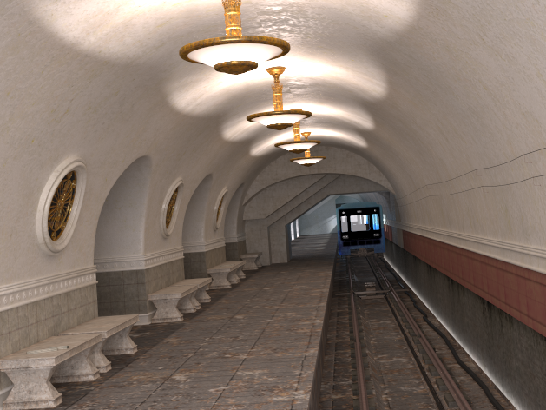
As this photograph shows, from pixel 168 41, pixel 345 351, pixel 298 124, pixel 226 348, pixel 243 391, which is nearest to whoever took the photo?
pixel 243 391

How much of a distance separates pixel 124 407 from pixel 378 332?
11276 millimetres

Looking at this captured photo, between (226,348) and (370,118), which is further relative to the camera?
(370,118)

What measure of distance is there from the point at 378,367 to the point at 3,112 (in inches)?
356

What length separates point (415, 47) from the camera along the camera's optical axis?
8111mm

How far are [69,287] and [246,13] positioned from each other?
167 inches

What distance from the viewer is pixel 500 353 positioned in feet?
36.2

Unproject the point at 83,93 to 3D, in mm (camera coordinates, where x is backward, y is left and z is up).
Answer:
(-8463, 2066, 1222)

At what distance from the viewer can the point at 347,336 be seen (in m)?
17.1

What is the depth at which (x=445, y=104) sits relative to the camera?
946 centimetres

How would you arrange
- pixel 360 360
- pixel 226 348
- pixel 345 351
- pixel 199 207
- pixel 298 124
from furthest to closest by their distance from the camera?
pixel 199 207 → pixel 298 124 → pixel 345 351 → pixel 360 360 → pixel 226 348

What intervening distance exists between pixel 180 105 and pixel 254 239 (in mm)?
16352

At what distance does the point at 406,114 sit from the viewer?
12.3 m

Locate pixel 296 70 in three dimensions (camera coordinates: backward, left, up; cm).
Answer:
(-1204, -37, 211)

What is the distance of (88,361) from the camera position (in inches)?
361

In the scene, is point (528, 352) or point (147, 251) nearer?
point (528, 352)

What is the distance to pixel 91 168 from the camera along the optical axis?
10.2 m

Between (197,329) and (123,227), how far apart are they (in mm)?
2463

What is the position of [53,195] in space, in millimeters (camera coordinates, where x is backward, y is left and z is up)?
(-8956, 2522, 118)

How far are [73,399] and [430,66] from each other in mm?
5218

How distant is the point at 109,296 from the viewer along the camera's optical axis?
1386 cm

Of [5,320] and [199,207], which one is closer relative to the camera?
[5,320]

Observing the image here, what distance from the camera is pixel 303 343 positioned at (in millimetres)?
10498
